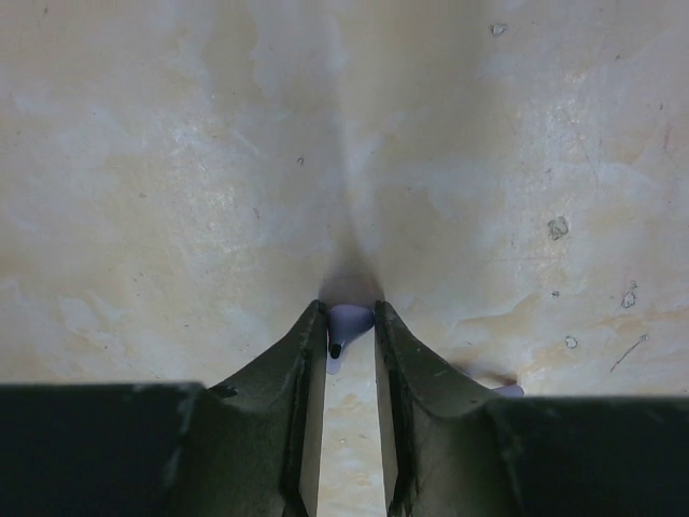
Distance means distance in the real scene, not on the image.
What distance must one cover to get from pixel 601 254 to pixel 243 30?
12.8cm

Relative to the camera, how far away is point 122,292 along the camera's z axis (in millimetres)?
156

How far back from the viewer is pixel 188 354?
0.17 meters

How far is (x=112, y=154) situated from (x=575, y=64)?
0.451 feet

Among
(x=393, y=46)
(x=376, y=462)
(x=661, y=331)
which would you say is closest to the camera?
(x=393, y=46)

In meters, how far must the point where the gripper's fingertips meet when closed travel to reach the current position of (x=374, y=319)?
0.008

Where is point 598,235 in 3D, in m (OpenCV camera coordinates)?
(0.079, -0.008, 0.132)

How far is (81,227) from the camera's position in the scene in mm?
144

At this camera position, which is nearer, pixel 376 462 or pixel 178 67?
pixel 178 67

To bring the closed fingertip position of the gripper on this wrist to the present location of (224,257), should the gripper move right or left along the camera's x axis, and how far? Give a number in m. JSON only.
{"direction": "left", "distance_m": 0.044}

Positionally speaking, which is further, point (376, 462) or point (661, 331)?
point (376, 462)

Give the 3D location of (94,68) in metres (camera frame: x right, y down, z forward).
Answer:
(-0.074, -0.055, 0.120)

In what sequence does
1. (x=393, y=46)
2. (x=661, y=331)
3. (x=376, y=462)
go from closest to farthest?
(x=393, y=46) < (x=661, y=331) < (x=376, y=462)

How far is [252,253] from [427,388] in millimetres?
86

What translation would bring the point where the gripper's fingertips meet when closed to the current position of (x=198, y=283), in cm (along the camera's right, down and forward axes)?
(-5.6, -1.0, 0.2)

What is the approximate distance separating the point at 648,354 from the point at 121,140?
7.70 inches

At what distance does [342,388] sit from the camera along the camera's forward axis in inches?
6.71

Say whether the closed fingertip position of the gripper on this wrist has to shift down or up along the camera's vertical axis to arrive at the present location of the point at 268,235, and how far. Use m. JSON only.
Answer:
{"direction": "up", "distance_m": 0.027}

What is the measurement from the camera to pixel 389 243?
5.47 inches

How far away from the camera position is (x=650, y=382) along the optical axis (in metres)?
0.16

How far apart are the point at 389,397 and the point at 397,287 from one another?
6.2 cm

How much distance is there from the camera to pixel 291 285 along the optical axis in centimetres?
14.9

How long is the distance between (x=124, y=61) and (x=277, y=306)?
0.09 m

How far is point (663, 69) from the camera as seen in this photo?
11.0cm

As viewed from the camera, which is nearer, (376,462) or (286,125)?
(286,125)

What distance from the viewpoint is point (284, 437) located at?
0.200ft

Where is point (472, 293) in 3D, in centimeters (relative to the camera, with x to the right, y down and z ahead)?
(4.2, 1.2, 14.6)
